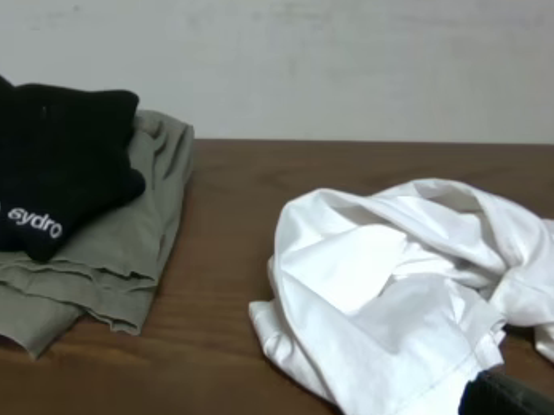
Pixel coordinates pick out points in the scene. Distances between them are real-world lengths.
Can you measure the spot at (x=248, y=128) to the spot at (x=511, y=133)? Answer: 12.4 inches
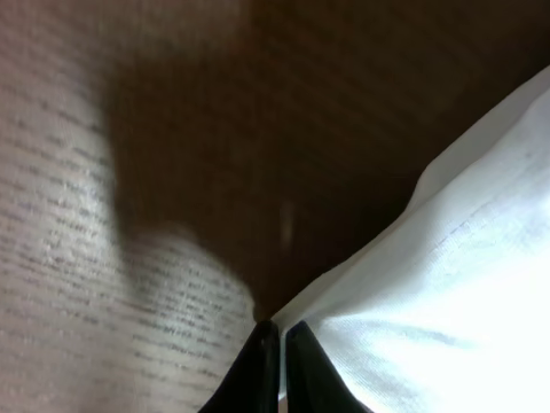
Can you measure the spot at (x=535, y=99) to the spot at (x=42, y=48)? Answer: 4.1 inches
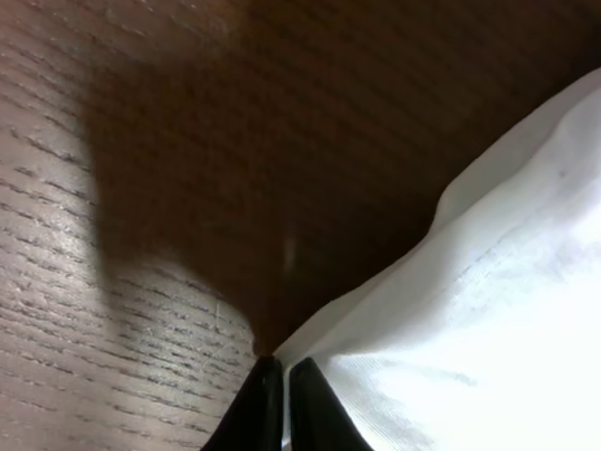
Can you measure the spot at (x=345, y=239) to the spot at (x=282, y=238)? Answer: 0.6 inches
